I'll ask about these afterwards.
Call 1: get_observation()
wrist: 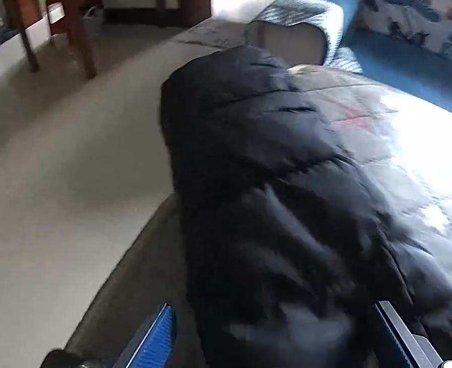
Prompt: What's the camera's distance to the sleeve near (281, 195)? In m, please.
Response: 0.155

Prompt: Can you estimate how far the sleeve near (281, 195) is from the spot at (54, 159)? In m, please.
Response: 1.596

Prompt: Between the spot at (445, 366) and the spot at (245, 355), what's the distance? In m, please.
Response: 0.078

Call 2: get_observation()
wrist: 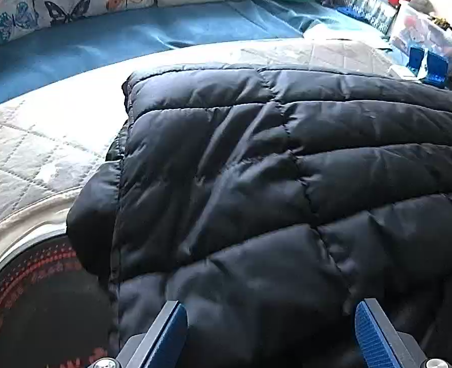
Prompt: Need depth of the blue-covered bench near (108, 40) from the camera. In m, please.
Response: 1.144

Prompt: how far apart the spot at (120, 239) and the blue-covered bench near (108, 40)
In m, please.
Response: 1.237

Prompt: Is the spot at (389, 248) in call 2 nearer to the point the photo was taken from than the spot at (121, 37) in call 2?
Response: yes

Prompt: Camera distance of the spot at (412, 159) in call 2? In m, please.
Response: 0.197

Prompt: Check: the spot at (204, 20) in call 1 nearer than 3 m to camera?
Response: yes

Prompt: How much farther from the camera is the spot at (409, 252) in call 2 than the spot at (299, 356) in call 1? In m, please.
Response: 0.055

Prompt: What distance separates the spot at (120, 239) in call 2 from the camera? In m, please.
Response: 0.170

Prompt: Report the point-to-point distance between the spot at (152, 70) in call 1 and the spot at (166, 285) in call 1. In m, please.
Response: 1.912

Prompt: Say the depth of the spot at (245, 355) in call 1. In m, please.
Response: 0.112

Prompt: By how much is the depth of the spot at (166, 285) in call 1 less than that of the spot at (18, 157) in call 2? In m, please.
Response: 0.086

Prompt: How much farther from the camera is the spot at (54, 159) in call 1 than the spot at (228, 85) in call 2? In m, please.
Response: 1.222

